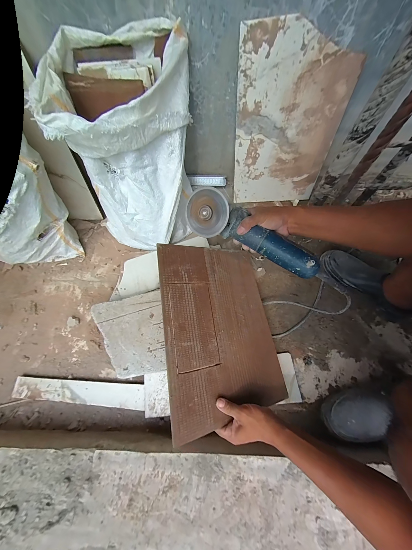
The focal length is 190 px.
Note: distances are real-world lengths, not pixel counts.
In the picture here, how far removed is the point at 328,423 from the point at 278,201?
0.66m

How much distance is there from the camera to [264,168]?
1.909ft

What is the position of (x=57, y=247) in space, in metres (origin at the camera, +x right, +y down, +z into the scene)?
(-0.487, -0.090, 0.606)

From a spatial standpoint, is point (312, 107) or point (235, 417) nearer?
point (235, 417)

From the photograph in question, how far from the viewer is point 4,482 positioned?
374 mm

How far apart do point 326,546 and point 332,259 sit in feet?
1.96

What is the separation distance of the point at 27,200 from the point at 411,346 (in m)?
1.06

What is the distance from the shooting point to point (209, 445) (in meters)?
0.38

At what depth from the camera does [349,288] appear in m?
0.55

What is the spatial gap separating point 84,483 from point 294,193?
3.066 ft

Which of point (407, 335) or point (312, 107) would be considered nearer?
point (312, 107)

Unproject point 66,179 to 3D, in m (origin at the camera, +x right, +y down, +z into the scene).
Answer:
(-0.442, -0.302, 0.587)

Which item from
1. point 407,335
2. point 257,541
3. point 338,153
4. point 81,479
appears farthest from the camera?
point 407,335

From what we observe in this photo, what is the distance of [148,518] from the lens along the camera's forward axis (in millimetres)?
351

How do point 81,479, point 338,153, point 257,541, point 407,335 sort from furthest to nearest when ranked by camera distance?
point 407,335, point 338,153, point 81,479, point 257,541

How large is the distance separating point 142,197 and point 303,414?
70.0cm

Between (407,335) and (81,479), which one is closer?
(81,479)

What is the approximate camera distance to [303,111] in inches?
18.22

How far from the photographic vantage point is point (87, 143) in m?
0.36

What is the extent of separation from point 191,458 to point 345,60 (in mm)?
888

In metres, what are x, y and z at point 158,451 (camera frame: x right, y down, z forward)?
(-0.098, 0.369, 0.388)

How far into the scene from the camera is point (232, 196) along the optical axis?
27.55 inches

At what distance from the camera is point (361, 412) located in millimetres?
420
